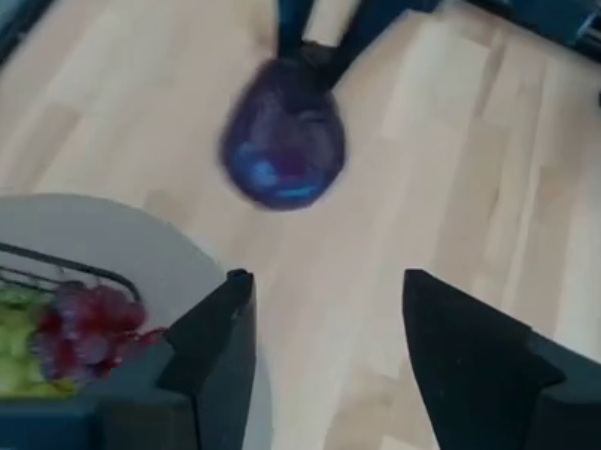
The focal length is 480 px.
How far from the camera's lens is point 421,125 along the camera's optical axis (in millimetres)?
548

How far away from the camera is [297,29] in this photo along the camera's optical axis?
22.1cm

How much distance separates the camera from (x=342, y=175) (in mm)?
503

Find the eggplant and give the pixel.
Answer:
[281, 139]

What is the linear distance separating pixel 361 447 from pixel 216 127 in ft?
1.077

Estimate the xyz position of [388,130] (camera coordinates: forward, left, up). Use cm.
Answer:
(53.6, -9.6, 10.5)

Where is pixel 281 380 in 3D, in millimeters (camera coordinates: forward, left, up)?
(417, 17, -134)

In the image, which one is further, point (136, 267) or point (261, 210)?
point (261, 210)

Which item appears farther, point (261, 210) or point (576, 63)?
point (576, 63)

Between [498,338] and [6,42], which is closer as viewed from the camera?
[498,338]

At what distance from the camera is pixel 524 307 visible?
49.8 centimetres

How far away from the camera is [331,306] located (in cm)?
45.2

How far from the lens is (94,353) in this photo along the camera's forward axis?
0.807ft

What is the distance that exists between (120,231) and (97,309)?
18.1 centimetres

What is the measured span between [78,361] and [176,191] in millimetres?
230

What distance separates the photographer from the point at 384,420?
425mm

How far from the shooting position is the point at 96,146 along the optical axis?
1.484ft

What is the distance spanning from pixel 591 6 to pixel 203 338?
0.596 ft
